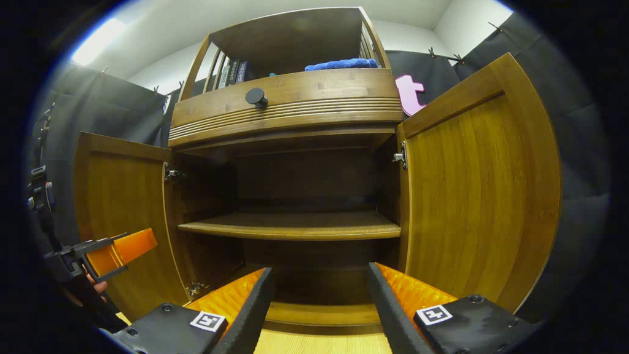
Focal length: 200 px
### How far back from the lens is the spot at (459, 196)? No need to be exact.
18 centimeters

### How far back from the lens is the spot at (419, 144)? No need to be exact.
28 centimeters

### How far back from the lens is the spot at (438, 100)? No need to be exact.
20 centimeters

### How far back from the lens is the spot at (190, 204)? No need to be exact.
48 centimeters

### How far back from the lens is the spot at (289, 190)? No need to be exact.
78 centimeters

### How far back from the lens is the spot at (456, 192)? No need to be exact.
19 centimeters

